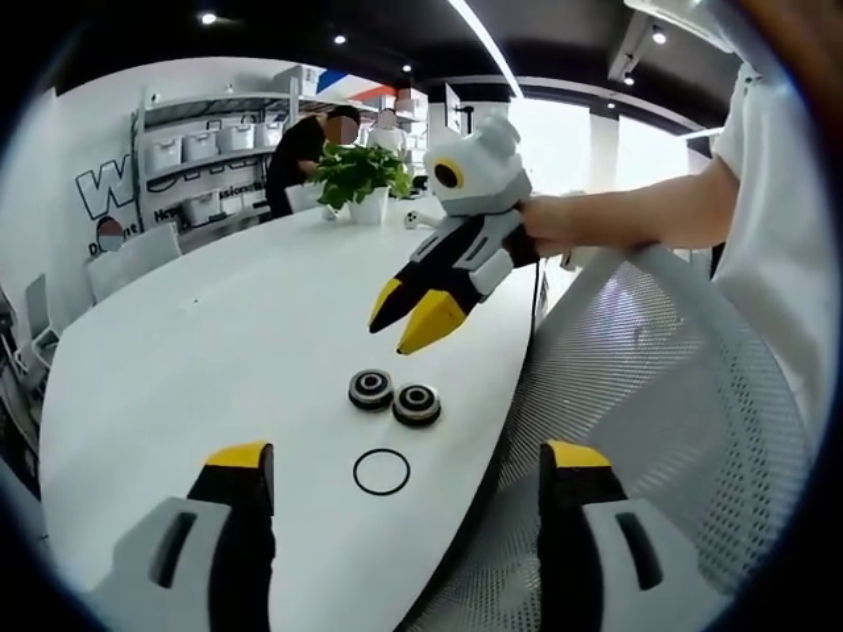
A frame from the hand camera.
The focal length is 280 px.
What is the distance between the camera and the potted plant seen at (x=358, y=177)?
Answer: About 80.2 cm.
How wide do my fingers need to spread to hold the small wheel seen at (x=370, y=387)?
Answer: 4.2 cm, roughly.
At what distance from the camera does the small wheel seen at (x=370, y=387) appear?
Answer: Looks like 25.1 cm.
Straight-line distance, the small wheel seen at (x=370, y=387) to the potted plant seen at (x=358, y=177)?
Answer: 77.3 cm or so.
